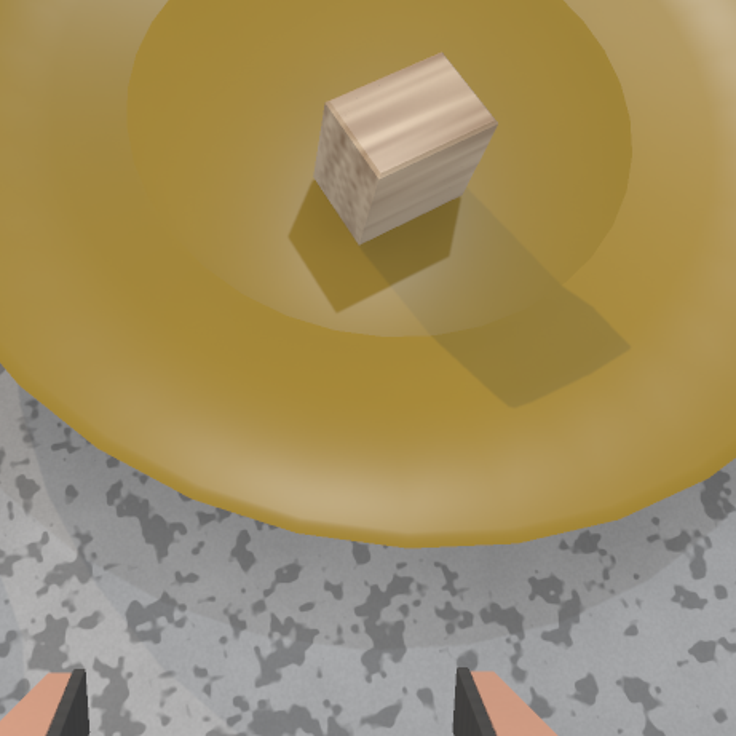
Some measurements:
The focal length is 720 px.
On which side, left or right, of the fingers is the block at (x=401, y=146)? right
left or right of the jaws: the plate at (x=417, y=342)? right
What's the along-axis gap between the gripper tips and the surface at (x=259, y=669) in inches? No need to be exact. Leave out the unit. 1
